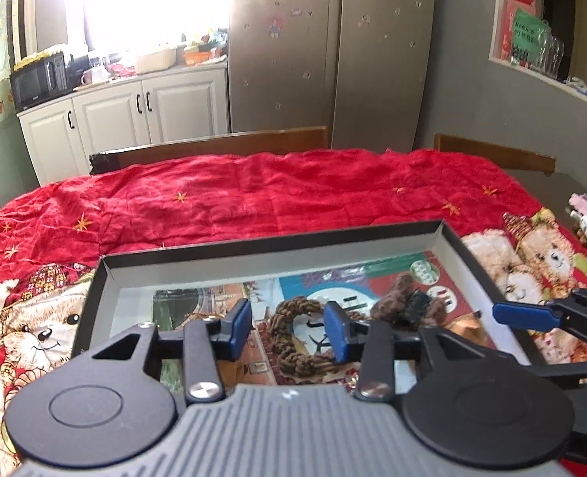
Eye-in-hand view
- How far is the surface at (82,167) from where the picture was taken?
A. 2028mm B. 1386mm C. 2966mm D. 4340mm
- B. 1386mm
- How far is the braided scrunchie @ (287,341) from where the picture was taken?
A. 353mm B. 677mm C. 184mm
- C. 184mm
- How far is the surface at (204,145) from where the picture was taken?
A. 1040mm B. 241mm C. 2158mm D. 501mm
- D. 501mm
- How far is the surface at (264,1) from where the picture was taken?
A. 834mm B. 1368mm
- A. 834mm
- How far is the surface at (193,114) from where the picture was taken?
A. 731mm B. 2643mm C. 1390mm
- C. 1390mm
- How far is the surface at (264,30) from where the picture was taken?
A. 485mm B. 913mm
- B. 913mm
